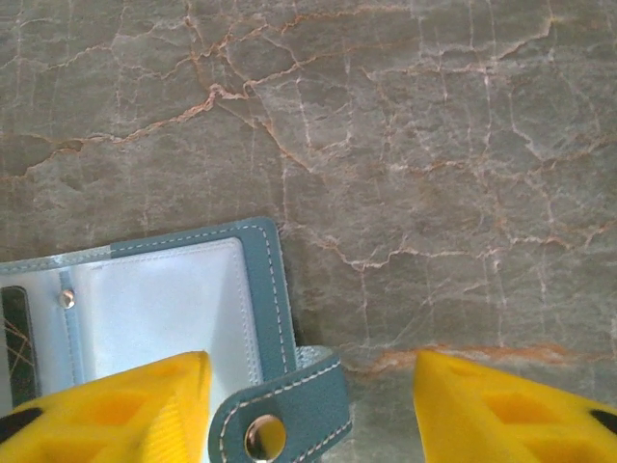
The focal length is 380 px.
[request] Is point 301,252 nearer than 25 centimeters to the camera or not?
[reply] Yep
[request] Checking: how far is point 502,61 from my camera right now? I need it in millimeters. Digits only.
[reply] 112
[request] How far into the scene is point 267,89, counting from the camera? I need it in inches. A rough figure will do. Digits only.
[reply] 5
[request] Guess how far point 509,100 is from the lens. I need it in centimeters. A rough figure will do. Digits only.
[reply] 11
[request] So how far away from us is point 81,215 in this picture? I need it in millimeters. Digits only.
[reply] 135
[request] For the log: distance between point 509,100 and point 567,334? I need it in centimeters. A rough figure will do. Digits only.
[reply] 7
